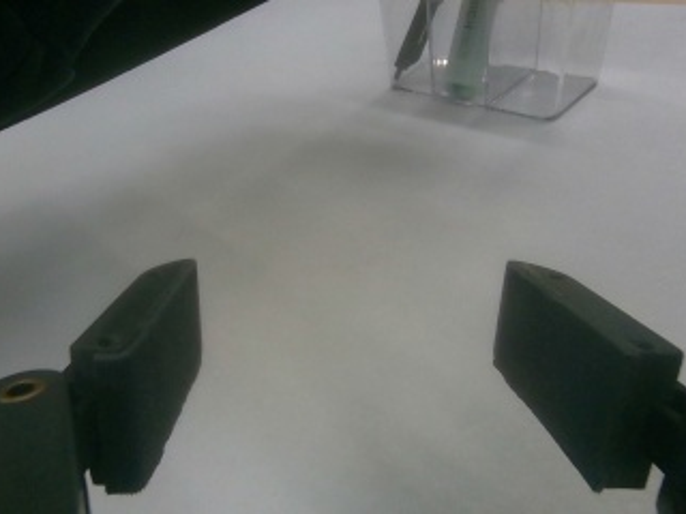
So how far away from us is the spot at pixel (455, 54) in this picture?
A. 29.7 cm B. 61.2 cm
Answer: A. 29.7 cm
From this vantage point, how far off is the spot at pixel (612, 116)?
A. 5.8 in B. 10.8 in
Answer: B. 10.8 in
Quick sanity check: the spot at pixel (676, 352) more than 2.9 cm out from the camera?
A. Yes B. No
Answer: A. Yes
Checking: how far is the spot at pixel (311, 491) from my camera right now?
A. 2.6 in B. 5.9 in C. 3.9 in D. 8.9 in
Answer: B. 5.9 in
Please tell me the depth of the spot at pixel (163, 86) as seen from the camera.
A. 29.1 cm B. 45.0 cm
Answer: B. 45.0 cm
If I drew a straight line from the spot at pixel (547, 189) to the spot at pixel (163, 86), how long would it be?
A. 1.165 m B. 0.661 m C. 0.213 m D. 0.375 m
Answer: D. 0.375 m
